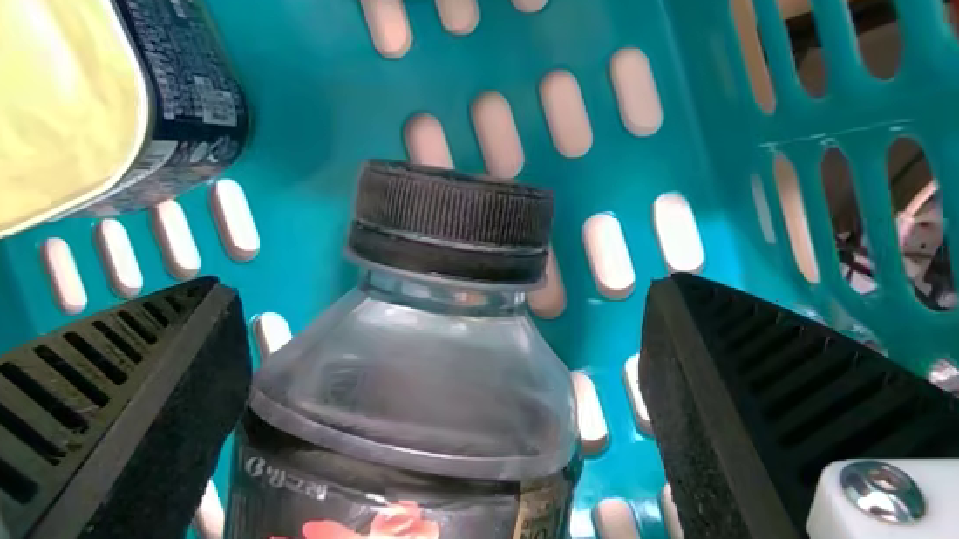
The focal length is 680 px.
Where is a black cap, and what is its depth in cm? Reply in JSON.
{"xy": [433, 220], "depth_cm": 12.3}
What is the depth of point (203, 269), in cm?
18.3
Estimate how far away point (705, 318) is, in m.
0.104
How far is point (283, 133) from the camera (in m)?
0.176
